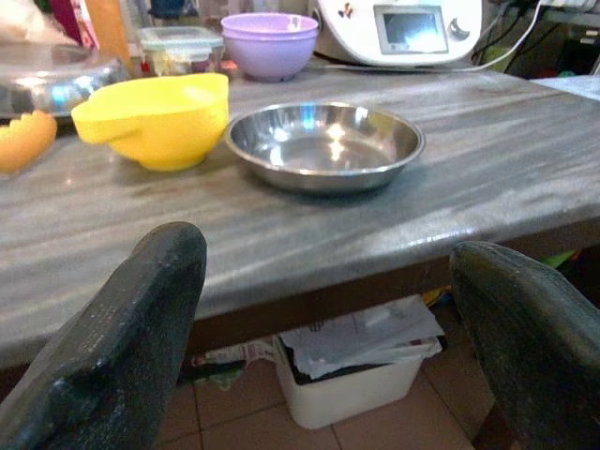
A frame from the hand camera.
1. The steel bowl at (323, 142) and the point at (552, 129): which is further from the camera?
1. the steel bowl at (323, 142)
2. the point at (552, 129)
2
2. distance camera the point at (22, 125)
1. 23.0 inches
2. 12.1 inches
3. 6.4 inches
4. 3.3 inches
2
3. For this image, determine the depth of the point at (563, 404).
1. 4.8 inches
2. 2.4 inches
2
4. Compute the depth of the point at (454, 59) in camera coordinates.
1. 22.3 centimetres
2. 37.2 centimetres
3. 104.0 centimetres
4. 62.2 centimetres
4
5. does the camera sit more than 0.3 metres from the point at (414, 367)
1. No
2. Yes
2
